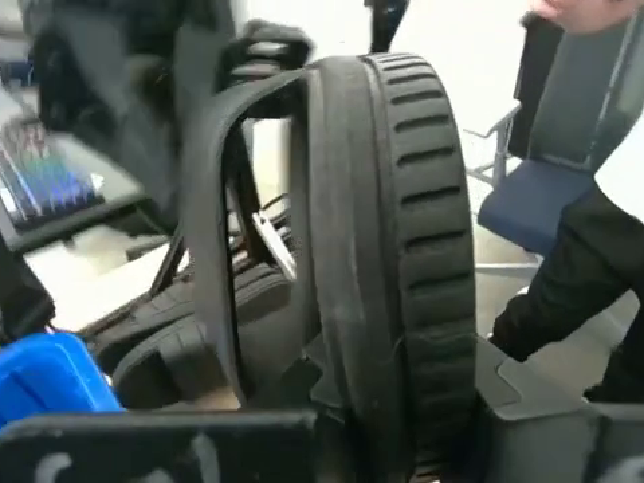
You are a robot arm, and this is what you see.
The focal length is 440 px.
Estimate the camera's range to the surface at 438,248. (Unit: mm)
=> It's about 62mm away.
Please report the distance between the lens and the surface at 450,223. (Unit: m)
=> 0.062m from the camera.
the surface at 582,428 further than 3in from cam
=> No
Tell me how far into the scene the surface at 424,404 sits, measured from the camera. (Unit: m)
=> 0.063m or so.
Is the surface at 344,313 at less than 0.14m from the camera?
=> Yes
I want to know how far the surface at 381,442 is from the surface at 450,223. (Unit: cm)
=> Roughly 3.4cm.
